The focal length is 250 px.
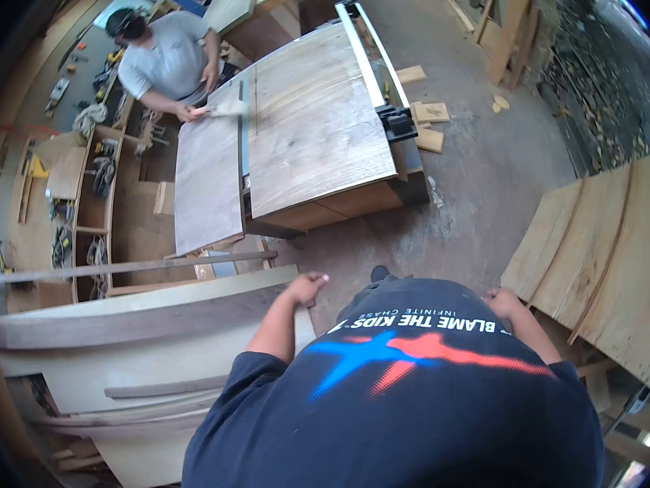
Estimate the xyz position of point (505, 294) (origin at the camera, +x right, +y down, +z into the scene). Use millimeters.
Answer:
(462, 126, 508)

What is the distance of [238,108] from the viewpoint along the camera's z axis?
705mm

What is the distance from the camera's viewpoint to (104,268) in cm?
120.1

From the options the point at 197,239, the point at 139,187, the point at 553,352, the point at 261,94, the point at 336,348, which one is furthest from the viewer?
the point at 139,187

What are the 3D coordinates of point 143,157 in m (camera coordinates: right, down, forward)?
(-1.725, -0.831, 1.806)

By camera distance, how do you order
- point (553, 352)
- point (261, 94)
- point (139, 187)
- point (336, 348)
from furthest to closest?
point (139, 187)
point (261, 94)
point (553, 352)
point (336, 348)

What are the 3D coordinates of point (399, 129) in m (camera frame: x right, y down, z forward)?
(0.183, -0.286, 0.558)

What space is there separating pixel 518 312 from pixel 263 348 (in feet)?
1.830

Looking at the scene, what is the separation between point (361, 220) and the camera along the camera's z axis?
1.521 m

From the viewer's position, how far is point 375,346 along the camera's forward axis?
9.79 inches

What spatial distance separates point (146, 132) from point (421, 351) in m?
2.435

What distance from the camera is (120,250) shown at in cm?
142.8

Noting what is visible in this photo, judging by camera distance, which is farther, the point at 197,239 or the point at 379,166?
the point at 197,239

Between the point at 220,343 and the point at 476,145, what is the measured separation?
1.872 meters

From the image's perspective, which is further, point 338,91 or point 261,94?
point 261,94

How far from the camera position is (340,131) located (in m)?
0.621

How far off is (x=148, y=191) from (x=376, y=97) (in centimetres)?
194.2

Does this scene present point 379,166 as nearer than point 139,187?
Yes

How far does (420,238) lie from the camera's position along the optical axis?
1.350 m

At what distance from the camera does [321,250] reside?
163.3 cm

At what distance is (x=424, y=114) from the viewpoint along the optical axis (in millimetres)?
1323

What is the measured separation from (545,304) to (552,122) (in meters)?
1.251

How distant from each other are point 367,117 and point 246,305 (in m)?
1.138
